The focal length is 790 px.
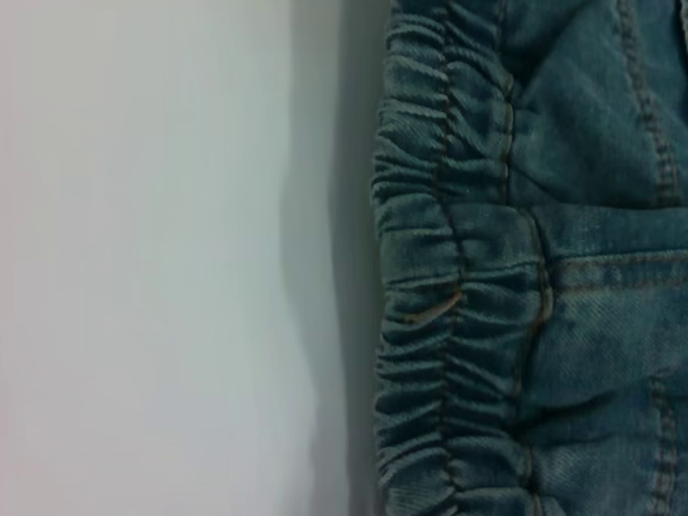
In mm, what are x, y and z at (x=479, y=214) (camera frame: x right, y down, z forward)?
(35, -11, 202)

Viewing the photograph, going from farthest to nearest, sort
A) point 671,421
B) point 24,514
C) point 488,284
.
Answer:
point 671,421, point 488,284, point 24,514

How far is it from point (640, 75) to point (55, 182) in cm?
18.3

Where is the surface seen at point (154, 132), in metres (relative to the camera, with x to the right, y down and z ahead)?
(-0.044, -0.029, 0.185)

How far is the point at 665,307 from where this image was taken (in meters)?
0.22

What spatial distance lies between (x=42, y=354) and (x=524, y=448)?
11.6 cm

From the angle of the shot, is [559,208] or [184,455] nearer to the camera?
[184,455]

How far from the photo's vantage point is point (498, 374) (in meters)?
0.20

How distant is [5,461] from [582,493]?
0.453 feet

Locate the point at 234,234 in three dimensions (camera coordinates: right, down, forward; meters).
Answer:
(-0.026, -0.006, 0.191)

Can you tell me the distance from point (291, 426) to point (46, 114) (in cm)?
9.0

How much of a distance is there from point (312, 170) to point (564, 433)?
95mm

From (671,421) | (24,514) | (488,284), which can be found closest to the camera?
(24,514)

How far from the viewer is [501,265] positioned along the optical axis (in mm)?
200

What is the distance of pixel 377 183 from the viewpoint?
201mm

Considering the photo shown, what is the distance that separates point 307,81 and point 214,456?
0.10 metres

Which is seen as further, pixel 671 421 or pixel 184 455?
pixel 671 421

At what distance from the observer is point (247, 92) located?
0.651ft

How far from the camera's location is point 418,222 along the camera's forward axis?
0.20 metres

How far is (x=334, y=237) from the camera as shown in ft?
0.67

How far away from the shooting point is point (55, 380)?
6.52 inches

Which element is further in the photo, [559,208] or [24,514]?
[559,208]

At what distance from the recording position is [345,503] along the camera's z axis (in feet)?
0.63
